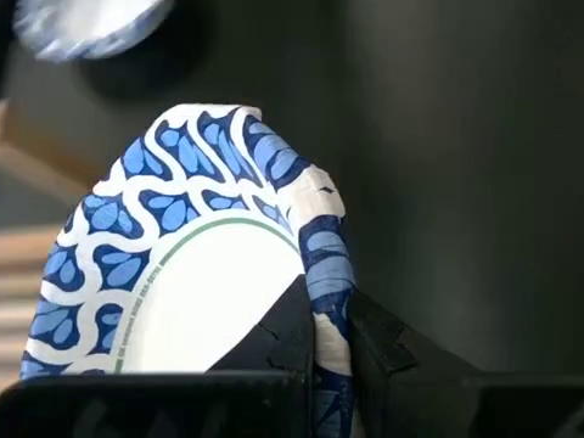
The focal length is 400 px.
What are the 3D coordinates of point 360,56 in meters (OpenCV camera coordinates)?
(0.057, -0.135, 0.328)

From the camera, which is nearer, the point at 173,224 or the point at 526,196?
the point at 173,224

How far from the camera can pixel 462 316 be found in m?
0.25

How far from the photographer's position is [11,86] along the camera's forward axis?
0.42 meters

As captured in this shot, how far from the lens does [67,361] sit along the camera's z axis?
15.0cm

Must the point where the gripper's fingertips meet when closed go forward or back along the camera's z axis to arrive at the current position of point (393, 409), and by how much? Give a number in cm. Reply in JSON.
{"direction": "back", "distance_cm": 5.3}

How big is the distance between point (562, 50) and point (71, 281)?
1.146 ft

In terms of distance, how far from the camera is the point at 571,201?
255 millimetres

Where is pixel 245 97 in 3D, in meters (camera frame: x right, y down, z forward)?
(-0.041, -0.105, 0.341)

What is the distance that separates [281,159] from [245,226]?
47mm

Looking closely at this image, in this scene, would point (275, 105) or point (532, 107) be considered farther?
point (275, 105)

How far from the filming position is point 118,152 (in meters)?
0.35

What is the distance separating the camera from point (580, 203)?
0.25m

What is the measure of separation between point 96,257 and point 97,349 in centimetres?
3.7

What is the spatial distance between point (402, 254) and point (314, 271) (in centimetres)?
19.2

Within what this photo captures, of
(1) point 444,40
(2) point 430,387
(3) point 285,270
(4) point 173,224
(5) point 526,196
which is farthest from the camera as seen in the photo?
(1) point 444,40

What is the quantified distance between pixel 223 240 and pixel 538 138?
23.9 centimetres

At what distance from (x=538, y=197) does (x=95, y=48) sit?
376 mm

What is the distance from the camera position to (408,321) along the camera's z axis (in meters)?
0.25

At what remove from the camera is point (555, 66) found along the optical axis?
28.7cm

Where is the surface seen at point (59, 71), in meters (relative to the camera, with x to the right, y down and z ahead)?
(-0.246, -0.156, 0.409)

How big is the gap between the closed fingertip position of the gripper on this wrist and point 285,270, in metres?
0.03

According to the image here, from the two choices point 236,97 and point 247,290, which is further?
point 236,97

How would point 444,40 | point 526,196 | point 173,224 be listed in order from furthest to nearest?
point 444,40, point 526,196, point 173,224

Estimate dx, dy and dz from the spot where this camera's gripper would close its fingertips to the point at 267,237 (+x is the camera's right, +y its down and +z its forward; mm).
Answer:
(-17, -13, 31)

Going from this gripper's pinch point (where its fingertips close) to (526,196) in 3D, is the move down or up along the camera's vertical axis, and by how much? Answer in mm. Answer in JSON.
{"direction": "up", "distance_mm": 35}

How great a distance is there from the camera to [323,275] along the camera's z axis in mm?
88
